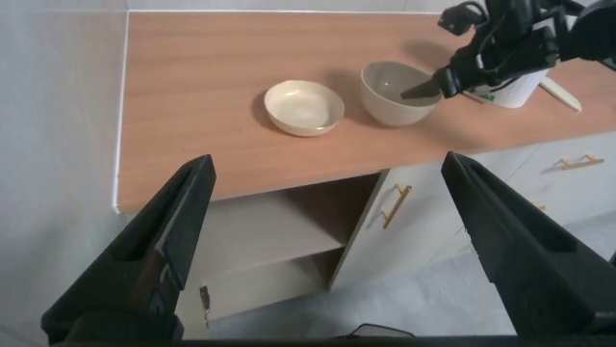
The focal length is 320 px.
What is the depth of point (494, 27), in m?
0.437
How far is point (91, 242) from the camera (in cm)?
31.4
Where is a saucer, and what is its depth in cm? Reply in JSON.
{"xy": [304, 106], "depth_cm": 58.3}
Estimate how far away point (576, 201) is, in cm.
113.9
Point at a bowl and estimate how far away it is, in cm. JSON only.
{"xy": [395, 91], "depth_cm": 61.2}
